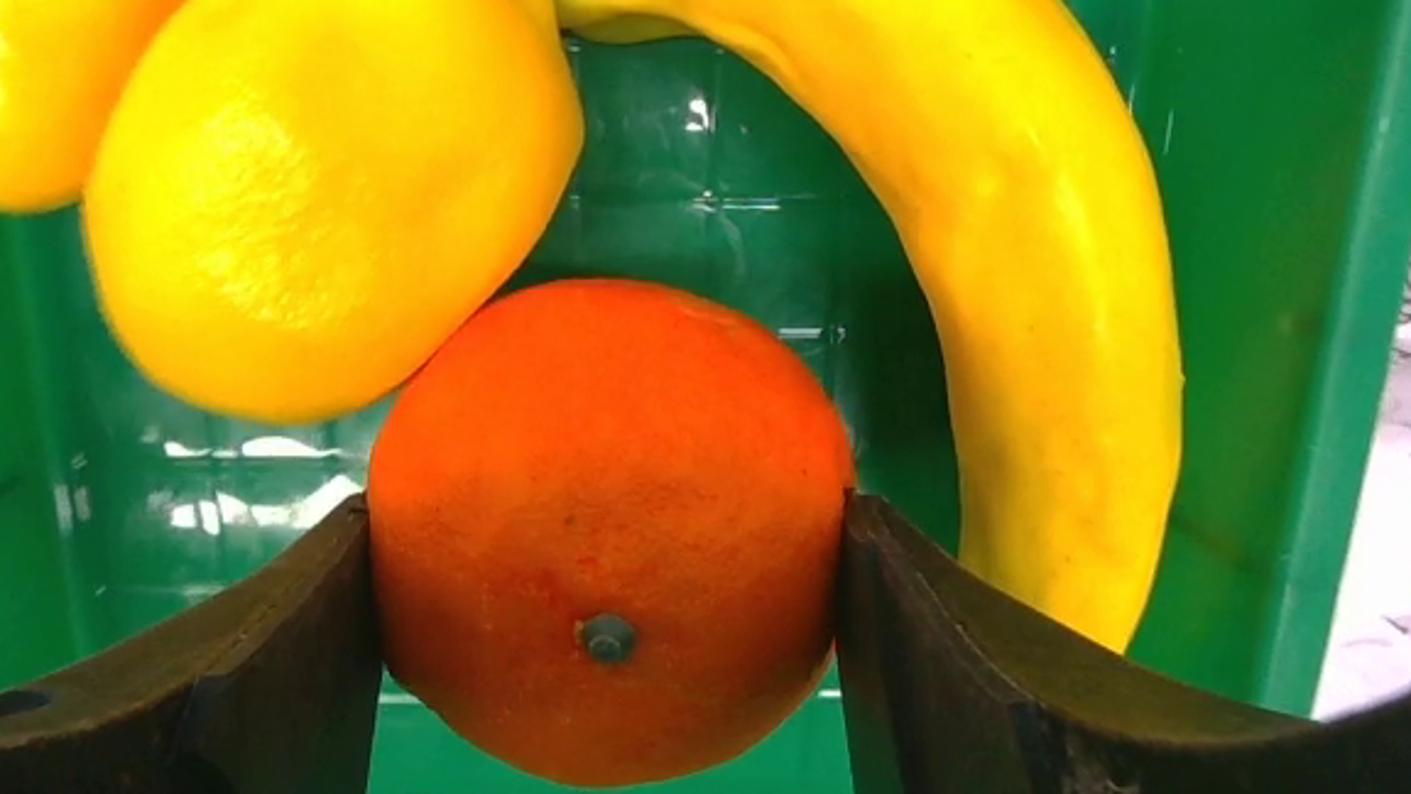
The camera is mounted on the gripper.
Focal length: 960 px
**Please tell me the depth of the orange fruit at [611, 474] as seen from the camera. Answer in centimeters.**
11.7 centimeters.

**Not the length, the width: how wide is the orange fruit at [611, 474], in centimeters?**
6.1 centimeters.

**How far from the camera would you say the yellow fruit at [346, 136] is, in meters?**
0.126 meters.

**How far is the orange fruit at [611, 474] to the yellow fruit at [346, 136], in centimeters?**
5.7 centimeters.

